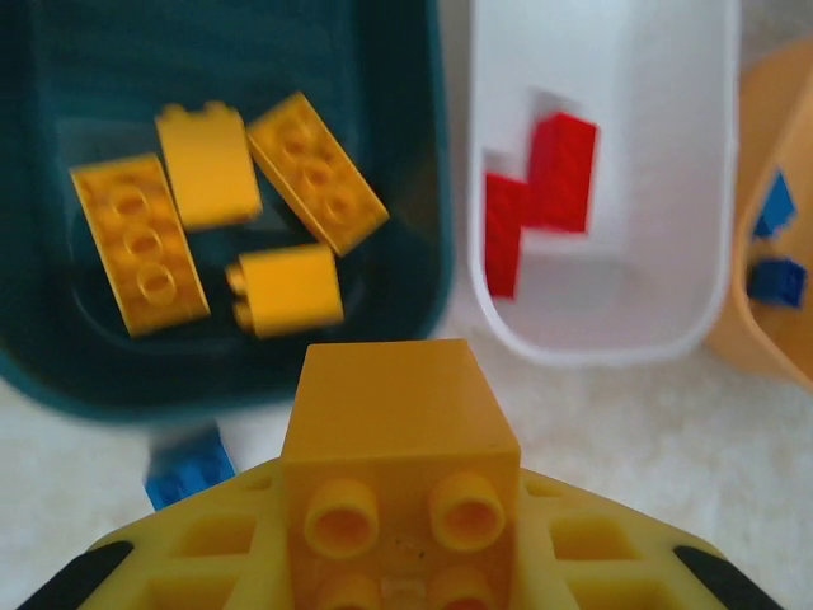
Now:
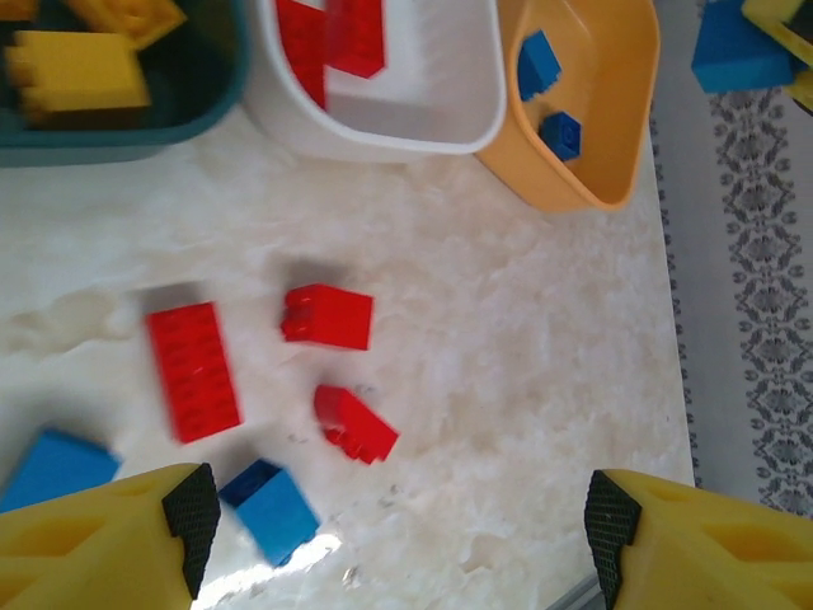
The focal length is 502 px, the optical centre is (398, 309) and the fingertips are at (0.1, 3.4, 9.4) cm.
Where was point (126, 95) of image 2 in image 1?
[321, 313]
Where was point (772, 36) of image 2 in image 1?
out of view
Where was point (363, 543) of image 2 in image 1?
out of view
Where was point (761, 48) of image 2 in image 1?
out of view
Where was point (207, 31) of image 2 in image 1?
[410, 221]
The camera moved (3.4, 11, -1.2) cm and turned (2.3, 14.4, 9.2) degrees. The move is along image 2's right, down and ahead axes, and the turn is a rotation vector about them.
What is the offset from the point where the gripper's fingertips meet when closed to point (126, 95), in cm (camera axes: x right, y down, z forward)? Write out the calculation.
In image 1: (321, 313)
Lens distortion: small
With the camera's turn undone = (321, 313) rotated by (-2.3, -14.4, -9.2) degrees = (187, 358)
Disparity in y = 358 − 95 = 263 px
Pixels from centre = 358 − 309 = 49 px
Depth = (focal length × move down − pixels from centre × move ahead) / disparity = (502 × 11 − 49 × (-1.2)) / 263 = (5522 − (-58.8)) / 263 = 5580.8 / 263 = 21.2 cm
Right of the camera = (x − centre x) × depth / focal length = (126 − 398) × 21.2 / 502 = -11.5 cm
Down from the camera = (y − centre y) × depth / focal length = (95 − 309) × 21.2 / 502 = -9.0 cm
Offset = (right, down, depth) − fingertips = (-11.5, -9.0, 21.2) − (0.1, 3.4, 9.4) = (-11.6, -12.4, 11.8) cm
Would the fingertips close on that exact spot? no
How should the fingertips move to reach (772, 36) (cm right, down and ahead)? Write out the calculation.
In image 1: out of view, so can't triangulate
Depth ≈ 21.5 cm
Right of the camera ≈ 16.3 cm
Down from the camera ≈ -11.9 cm
Offset = (right, down, depth) − fingertips = (16.3, -11.9, 21.5) − (0.1, 3.4, 9.4) = (16.2, -15.3, 12.1) cm
Would the fingertips close on that exact spot? no
